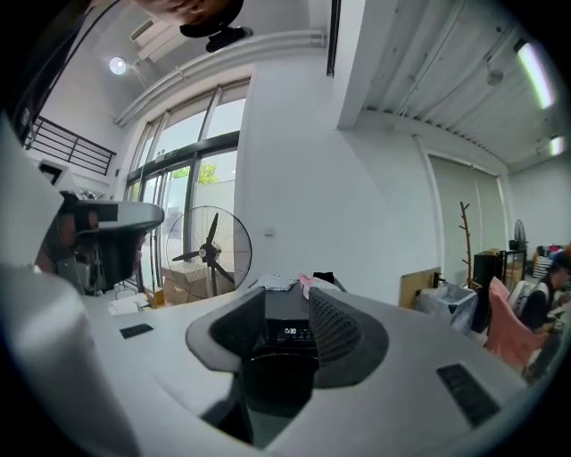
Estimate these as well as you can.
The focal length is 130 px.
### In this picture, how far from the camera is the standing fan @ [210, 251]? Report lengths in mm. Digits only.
1158

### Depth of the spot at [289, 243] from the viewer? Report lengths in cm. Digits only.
144.1

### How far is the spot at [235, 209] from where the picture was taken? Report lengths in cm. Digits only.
154.8

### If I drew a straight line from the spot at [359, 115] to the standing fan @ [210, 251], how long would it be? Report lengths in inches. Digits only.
96.1

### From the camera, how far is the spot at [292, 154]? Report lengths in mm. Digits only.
1539

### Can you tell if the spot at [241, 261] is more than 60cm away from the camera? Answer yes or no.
yes

